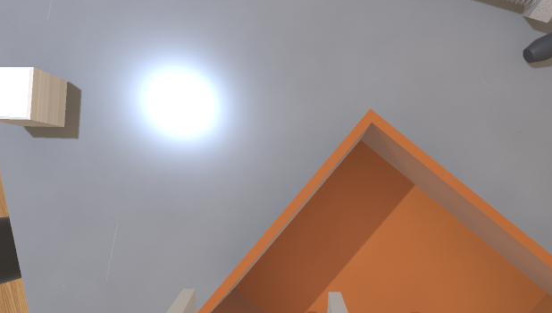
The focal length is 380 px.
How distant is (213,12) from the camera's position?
24.7 cm

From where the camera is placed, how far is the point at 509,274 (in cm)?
20.5

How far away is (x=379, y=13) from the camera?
23.1 cm

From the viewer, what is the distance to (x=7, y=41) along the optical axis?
0.27m

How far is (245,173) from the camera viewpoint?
23.5cm

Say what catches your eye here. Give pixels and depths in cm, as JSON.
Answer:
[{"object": "cube", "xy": [24, 97], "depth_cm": 22.6}, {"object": "bin", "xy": [410, 282], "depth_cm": 21.3}]

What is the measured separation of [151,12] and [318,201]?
164 millimetres

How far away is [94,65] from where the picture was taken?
25.6 cm

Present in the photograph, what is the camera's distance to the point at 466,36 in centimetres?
22.2

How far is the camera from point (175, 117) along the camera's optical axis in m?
0.24

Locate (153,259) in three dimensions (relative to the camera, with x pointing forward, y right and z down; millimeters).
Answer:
(240, -77, 66)

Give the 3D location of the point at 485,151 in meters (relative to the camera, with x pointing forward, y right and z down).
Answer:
(0.215, 0.123, -0.003)
